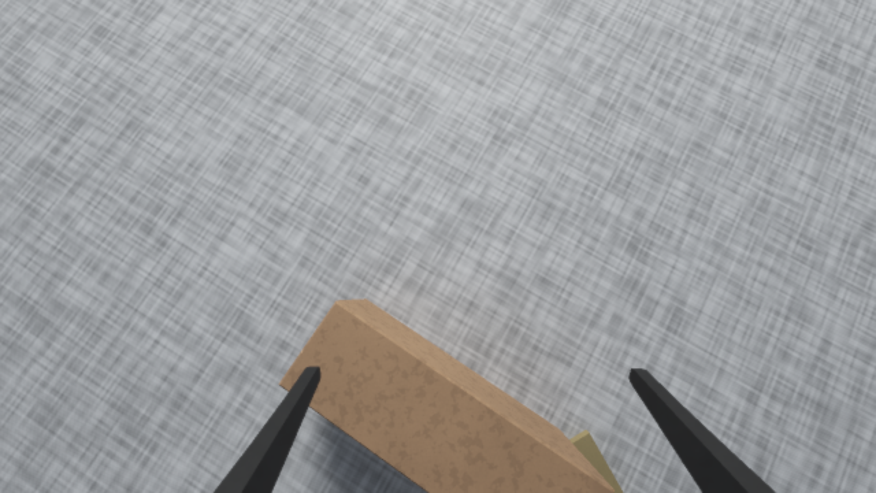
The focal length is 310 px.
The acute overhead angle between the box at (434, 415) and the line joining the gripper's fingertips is 33°.
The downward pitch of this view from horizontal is 81°.
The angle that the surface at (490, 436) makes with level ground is 0°.
